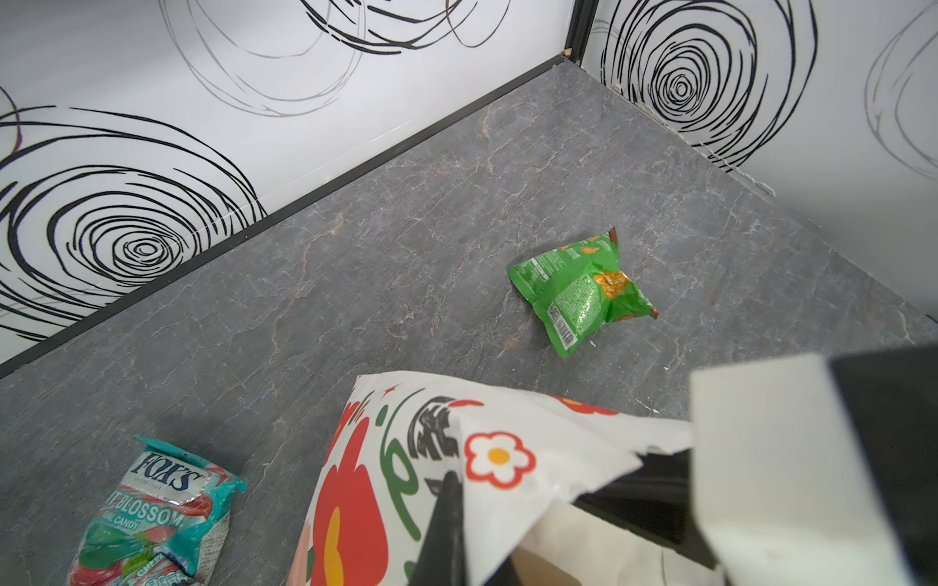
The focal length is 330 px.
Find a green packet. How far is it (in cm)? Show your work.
Location: (581, 294)
Edge pixels: (563, 246), (598, 328)
Size in the image = sqrt((598 - 563)^2 + (328 - 246)^2) = 89 px
Actual size ≈ 9.5 cm
Depth = focal length * actual size / size in the image = 330 * 9.5 / 89 = 35.2 cm
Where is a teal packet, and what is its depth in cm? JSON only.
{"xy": [164, 515], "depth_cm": 26.7}
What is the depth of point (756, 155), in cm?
49.8
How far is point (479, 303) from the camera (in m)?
0.406
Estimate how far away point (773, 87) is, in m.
0.444
